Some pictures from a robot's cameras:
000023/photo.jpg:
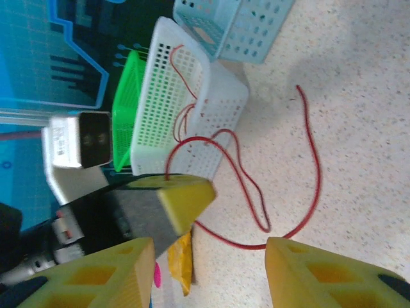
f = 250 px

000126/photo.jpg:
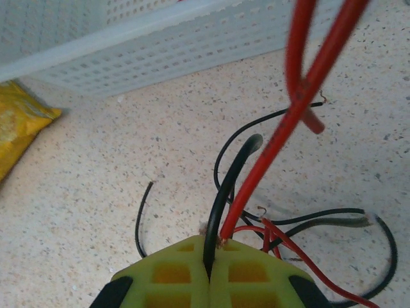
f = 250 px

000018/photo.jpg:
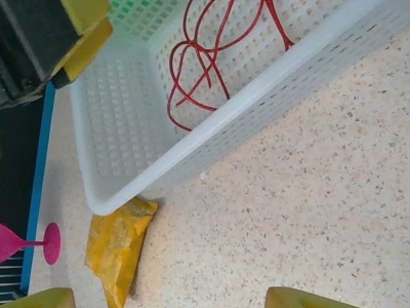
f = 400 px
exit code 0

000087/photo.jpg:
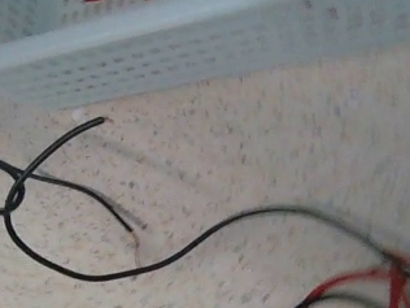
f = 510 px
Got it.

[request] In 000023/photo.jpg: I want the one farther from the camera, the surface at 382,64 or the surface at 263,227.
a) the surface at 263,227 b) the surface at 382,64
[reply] a)
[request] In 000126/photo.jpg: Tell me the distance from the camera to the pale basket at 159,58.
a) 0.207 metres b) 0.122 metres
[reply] a)
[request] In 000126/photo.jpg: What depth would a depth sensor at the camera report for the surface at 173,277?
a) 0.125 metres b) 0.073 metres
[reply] b)
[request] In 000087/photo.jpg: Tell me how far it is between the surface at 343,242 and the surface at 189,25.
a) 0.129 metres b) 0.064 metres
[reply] a)
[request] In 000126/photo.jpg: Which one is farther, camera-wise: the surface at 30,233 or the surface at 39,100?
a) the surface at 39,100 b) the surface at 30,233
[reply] a)
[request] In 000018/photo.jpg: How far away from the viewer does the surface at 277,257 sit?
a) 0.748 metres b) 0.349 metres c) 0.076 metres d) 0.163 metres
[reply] b)
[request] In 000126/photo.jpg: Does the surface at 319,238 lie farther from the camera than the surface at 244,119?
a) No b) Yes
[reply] a)
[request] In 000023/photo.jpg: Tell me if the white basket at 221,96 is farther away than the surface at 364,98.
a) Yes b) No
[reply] a)
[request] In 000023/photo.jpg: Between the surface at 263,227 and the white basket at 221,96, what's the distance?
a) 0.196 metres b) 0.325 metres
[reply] a)
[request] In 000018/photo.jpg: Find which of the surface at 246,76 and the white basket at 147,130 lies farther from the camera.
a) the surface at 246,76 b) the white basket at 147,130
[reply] b)
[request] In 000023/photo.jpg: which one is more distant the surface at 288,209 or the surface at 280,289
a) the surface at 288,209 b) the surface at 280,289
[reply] a)
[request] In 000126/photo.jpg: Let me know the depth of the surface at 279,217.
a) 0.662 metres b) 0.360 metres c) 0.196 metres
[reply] c)
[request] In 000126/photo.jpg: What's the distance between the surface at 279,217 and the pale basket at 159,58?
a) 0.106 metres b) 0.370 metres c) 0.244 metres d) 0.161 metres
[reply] d)
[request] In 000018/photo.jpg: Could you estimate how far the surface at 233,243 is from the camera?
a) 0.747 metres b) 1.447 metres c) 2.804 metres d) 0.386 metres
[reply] d)
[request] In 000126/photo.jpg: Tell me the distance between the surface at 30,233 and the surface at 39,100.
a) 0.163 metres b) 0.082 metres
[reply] a)
